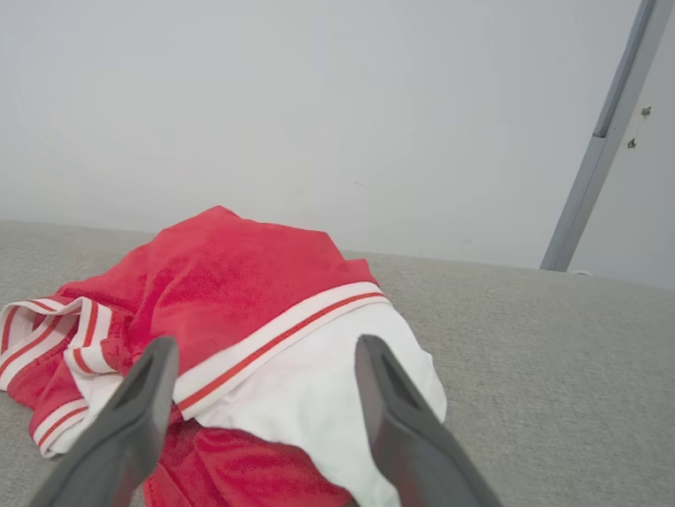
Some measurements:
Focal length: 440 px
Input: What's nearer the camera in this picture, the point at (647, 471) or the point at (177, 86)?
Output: The point at (647, 471).
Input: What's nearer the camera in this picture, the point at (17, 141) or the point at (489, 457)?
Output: The point at (489, 457).
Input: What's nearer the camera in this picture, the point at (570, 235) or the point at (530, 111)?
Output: The point at (530, 111).
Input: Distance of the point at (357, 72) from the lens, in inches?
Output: About 19.0 inches.
